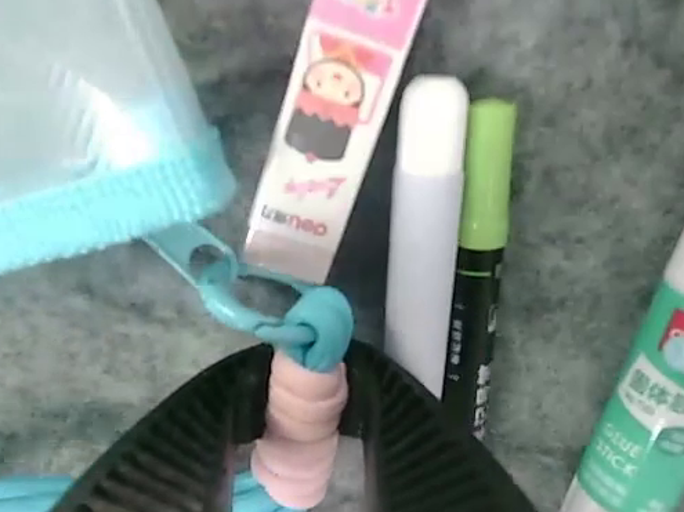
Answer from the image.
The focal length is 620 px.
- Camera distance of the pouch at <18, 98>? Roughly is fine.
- ~11 centimetres.
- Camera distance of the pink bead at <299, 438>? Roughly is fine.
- ~11 centimetres.
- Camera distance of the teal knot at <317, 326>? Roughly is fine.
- ~11 centimetres.
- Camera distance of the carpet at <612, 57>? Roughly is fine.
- ~11 centimetres.
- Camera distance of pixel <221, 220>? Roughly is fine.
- ~12 centimetres.
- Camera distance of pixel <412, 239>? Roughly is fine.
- ~11 centimetres.
